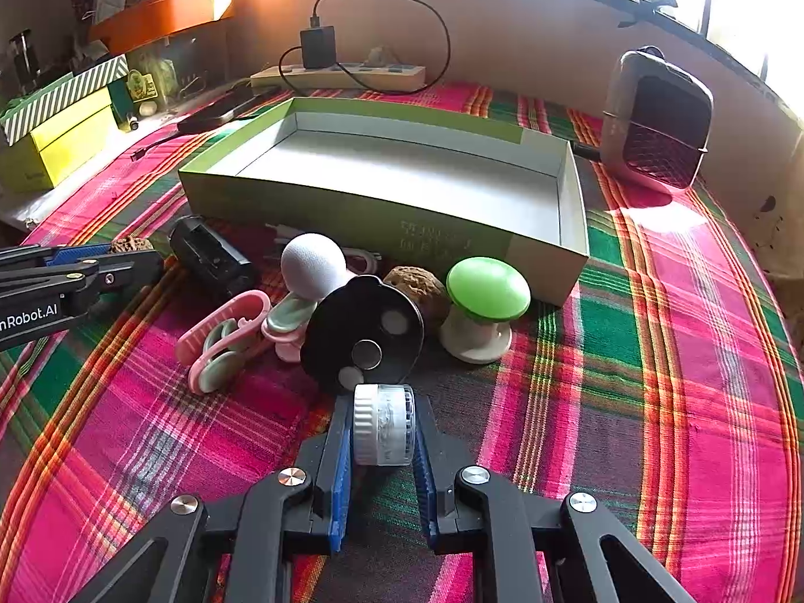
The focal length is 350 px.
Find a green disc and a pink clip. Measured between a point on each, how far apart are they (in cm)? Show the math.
Green disc: at (490, 290), depth ≈ 12.8 cm
Pink clip: at (247, 308), depth ≈ 14.6 cm
Gap across the image ≈ 9.8 cm
Depth gap = 14.6 - 12.8 = 1.8 cm
Total distance = sqrt(gap across the image^2 + depth gap^2) = sqrt(9.8^2 + 1.8^2) = 10.0 cm
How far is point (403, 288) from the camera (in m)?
0.134
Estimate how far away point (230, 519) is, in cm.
6.3
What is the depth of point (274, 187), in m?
0.172
